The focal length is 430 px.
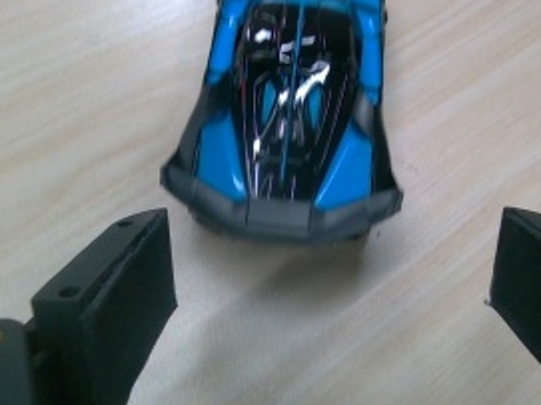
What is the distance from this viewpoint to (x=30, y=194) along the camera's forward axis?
159 mm

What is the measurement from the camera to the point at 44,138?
0.17 m

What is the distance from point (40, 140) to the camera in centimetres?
16.9

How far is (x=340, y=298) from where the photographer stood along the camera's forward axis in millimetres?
142

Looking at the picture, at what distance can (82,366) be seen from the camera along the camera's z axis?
2.47 inches

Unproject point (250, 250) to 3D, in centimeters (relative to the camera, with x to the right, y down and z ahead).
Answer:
(-0.7, 1.6, 14.9)

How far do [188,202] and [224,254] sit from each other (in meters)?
0.03

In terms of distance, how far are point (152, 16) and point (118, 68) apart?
0.108 feet

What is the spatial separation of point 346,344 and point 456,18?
6.30 inches

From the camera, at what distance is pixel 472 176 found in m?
0.16

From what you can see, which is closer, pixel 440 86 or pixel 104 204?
pixel 104 204

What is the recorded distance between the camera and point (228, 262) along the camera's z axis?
14.8 centimetres

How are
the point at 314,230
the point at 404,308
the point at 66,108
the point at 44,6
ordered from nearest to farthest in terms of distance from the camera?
1. the point at 314,230
2. the point at 404,308
3. the point at 66,108
4. the point at 44,6

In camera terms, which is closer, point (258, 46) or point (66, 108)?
point (258, 46)

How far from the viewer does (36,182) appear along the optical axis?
0.528 ft

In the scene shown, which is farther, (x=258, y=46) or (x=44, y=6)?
(x=44, y=6)

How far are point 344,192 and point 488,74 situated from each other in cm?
11.1

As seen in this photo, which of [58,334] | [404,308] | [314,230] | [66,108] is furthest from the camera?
[66,108]

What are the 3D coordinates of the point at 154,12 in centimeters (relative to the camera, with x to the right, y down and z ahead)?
(-5.2, -8.6, 20.0)

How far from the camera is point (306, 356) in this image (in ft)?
0.44

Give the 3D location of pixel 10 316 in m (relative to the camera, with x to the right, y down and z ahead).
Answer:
(-0.082, 0.036, 0.140)

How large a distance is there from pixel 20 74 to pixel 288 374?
16.0 cm

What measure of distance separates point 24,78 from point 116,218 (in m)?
0.08
